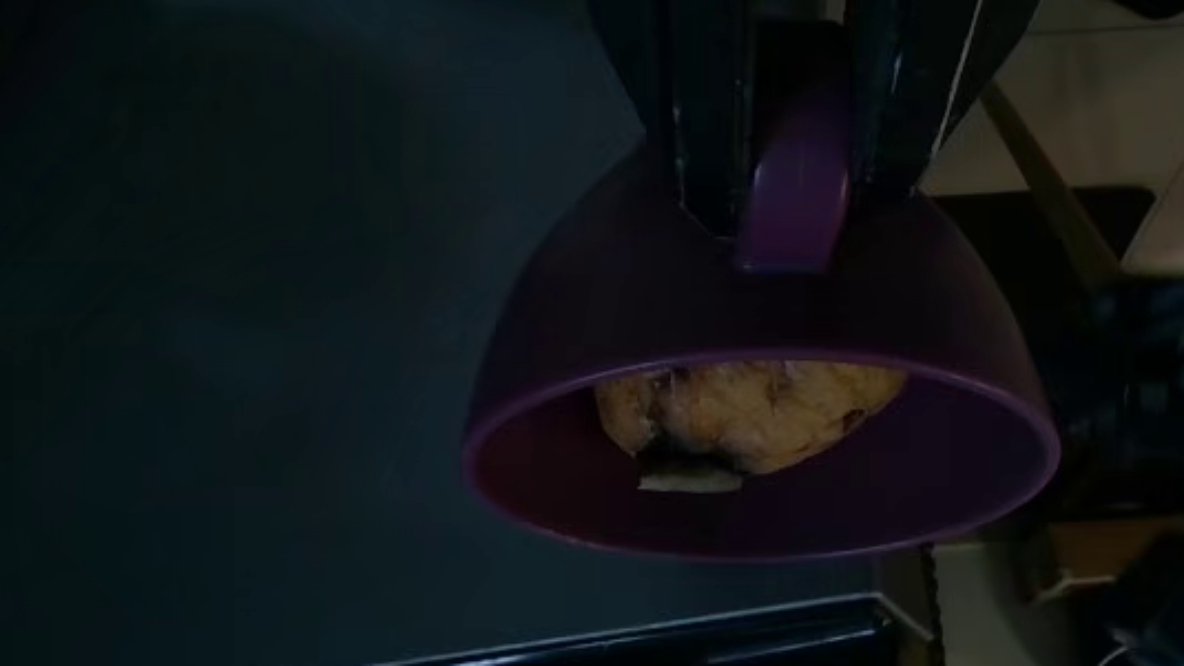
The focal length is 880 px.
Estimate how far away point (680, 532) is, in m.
0.168
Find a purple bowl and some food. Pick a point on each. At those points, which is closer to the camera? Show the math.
Purple bowl: pixel (627, 288), depth ~ 10.0 cm
Food: pixel (704, 425), depth ~ 15.4 cm
Compare the depths: 10.0 < 15.4
Closer to the camera: purple bowl
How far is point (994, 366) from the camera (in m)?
0.098
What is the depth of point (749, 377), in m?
0.146
